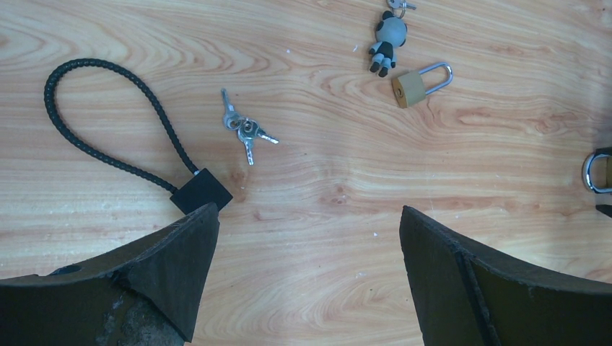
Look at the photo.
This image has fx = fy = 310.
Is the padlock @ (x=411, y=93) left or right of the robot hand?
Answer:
right
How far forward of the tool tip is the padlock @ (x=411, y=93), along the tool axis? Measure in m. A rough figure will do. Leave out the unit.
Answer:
0.16
